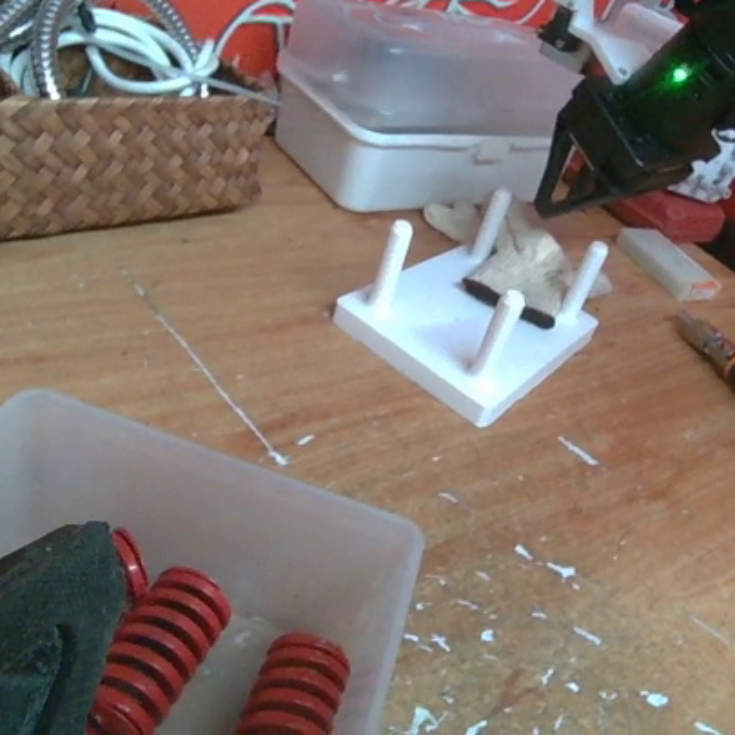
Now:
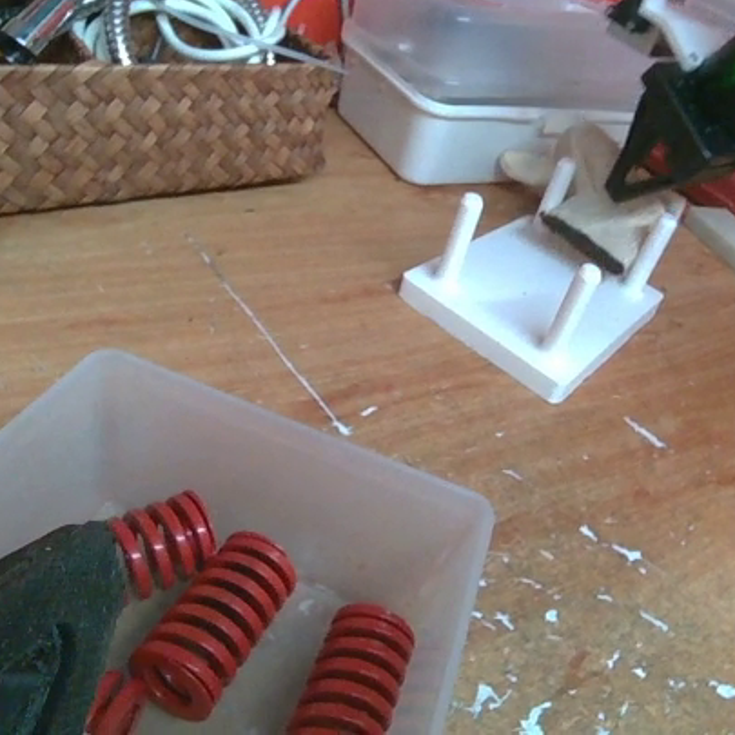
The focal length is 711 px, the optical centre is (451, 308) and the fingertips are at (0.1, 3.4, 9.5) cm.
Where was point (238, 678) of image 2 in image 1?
[172, 715]
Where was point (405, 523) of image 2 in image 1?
[338, 552]
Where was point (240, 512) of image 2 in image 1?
[173, 548]
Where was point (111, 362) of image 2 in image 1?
[39, 401]
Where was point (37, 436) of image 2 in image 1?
out of view
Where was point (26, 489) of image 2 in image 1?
out of view
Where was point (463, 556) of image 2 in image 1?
[395, 583]
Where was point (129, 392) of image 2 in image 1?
[58, 432]
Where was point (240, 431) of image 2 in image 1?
[171, 467]
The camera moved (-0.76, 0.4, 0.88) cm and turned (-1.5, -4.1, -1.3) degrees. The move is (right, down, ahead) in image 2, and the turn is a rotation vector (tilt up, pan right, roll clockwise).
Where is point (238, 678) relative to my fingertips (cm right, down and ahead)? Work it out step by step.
Same point in image 1: (172, 715)
Lens distortion: small, but the point shifts too little to triangulate reliably
Depth by eye ≈ 23.2 cm
Right of the camera = (x - centre x) * depth / focal length = (238 - 451) * 23.2 / 711 = -7.0 cm
Down from the camera = (y - centre y) * depth / focal length = (678 - 308) * 23.2 / 711 = 12.1 cm
From the fingertips = (right, down, depth) - fingertips = (-7.0, 12.1, 23.2) - (0.1, 3.4, 9.5) = (-7.1, 8.7, 13.7) cm
Between the fingers? no
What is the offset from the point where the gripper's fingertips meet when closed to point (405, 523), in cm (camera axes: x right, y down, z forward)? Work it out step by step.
Same point in image 1: (338, 552)
Lens distortion: small
Corrected for the turn = (338, 552) rotated by (1.5, 4.1, 1.3) degrees = (385, 527)
Disparity in x = 385 - 405 = -20 px
Pixels from centre = 385 - 451 = -66 px
Depth = (focal length * move right - pixels from centre * move ahead) / disparity = (711 * (-0.76) - (-66) * 0.88) / (-20) = (-540.36 - (-58.08)) / (-20) = -482.28 / (-20) = 24.1 cm
Right of the camera = (x - centre x) * depth / focal length = (405 - 451) * 24.1 / 711 = -1.6 cm
Down from the camera = (y - centre y) * depth / focal length = (523 - 308) * 24.1 / 711 = 7.3 cm
From the fingertips = (right, down, depth) - fingertips = (-1.6, 7.3, 24.1) - (0.1, 3.4, 9.5) = (-1.7, 3.9, 14.6) cm
Between the fingers? no
